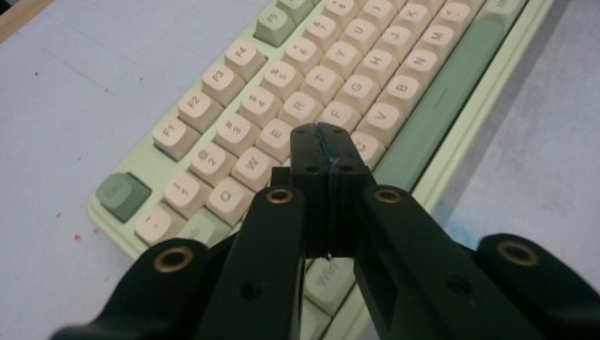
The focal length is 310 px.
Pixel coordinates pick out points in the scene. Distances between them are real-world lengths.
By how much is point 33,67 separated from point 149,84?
0.407 ft

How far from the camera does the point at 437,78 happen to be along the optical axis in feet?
0.490

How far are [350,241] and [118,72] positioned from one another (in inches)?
9.32

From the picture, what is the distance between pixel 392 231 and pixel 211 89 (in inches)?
5.01

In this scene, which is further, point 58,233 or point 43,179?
point 43,179

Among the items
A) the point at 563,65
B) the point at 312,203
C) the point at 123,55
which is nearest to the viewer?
the point at 312,203

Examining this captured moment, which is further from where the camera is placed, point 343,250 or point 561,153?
point 561,153

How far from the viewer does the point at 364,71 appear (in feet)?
0.514

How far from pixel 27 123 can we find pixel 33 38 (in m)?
0.104

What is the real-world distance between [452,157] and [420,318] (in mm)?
103

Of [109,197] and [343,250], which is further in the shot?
[109,197]

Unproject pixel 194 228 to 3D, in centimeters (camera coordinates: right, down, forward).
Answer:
(-4.6, 2.5, 13.3)

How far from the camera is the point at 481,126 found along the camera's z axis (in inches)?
6.42

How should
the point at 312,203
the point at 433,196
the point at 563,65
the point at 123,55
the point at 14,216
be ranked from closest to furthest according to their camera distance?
the point at 312,203, the point at 433,196, the point at 563,65, the point at 14,216, the point at 123,55

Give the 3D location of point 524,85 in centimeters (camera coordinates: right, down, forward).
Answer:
(12.4, -4.7, 16.9)

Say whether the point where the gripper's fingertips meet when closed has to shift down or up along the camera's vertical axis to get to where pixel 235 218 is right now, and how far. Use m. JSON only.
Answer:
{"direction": "down", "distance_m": 0.026}

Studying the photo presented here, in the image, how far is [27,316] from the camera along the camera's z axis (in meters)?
0.164

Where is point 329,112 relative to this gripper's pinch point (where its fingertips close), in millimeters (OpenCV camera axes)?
(9, -23, 41)

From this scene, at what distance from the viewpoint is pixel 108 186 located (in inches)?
5.62

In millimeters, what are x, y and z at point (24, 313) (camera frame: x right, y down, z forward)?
(-149, 77, 165)

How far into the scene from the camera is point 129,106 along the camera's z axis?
219 millimetres

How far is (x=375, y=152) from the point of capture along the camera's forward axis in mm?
136

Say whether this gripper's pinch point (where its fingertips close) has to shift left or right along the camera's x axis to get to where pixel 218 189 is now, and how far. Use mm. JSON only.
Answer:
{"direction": "left", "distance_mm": 42}

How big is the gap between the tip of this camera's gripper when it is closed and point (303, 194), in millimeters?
31

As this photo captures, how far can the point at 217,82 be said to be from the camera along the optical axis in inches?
6.29

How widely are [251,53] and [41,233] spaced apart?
0.549 ft

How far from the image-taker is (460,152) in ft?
0.458
